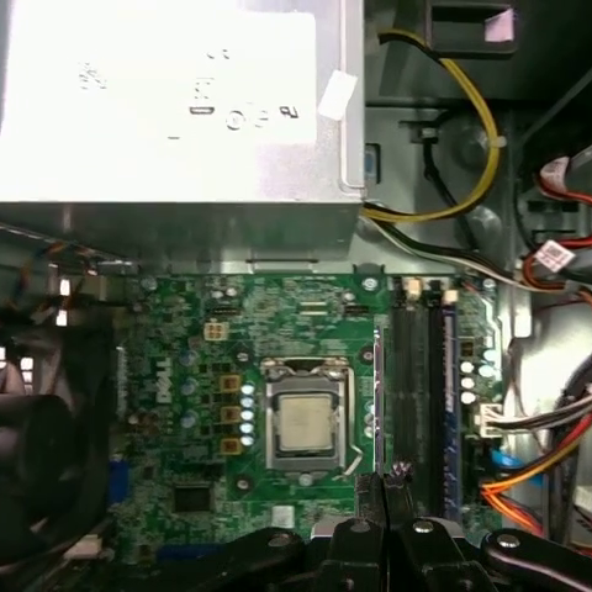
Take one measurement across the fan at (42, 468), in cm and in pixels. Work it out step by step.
Actual span ≈ 9.0 cm
Opposite edges: (41, 554), (46, 327)
Apparent span = √((46 - 41)² + (554 - 327)²) = 227 px
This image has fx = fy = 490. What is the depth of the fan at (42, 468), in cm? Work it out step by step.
Distance from the camera = focal length · actual span / apparent span = 490 · 9.0 / 227 = 19.4 cm
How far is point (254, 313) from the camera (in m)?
0.294
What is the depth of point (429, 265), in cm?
30.7
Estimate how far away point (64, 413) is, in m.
0.201
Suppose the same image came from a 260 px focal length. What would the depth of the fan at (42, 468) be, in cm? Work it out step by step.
Distance from the camera = focal length · actual span / apparent span = 260 · 9.0 / 227 = 10.3 cm
